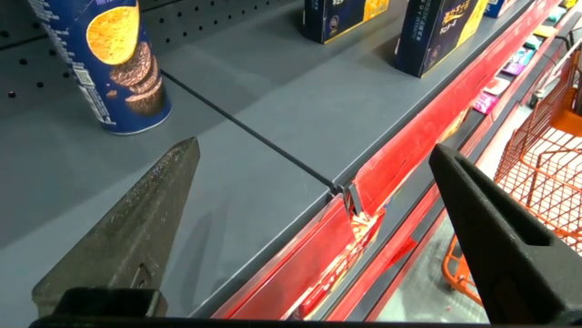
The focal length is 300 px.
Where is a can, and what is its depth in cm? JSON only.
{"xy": [95, 31], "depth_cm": 20.7}
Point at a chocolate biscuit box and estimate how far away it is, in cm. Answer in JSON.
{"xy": [441, 21], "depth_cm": 30.6}
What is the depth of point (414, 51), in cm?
32.8
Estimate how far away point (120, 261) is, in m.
0.072
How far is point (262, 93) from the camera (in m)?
0.310
